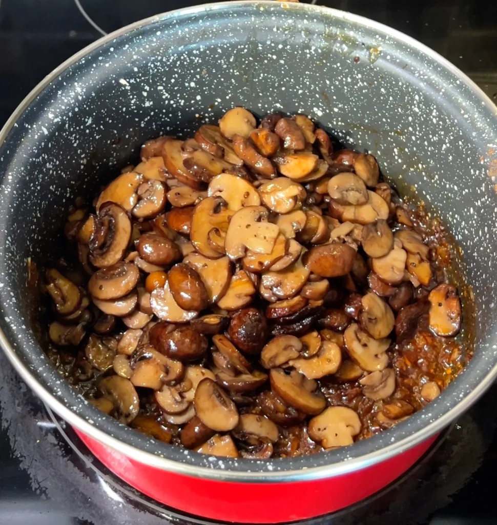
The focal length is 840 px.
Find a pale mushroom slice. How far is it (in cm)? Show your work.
Location: (211, 225)
Endpoints: (206, 257), (216, 196)
Apparent size = sqrt((216 - 206)^2 + (257 - 196)^2) = 62 px
True size ≈ 2.9 cm
Distance from the camera = focal length * true size / apparent size = 840 * 2.9 / 62 = 39.3 cm
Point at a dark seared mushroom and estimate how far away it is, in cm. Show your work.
Location: (215, 407)
Endpoints: (199, 383), (230, 430)
Apparent size = sqrt((230 - 199)^2 + (430 - 383)^2) = 56 px
True size ≈ 2.4 cm
Distance from the camera = focal length * true size / apparent size = 840 * 2.4 / 56 = 36.0 cm
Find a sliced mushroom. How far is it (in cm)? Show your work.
Location: (109, 236)
Endpoints: (102, 267), (116, 204)
Apparent size = sqrt((116 - 102)^2 + (267 - 204)^2) = 65 px
True size ≈ 3.1 cm
Distance from the camera = focal length * true size / apparent size = 840 * 3.1 / 65 = 40.1 cm
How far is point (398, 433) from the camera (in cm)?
31.2
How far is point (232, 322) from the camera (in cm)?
38.0
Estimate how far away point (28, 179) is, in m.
0.379
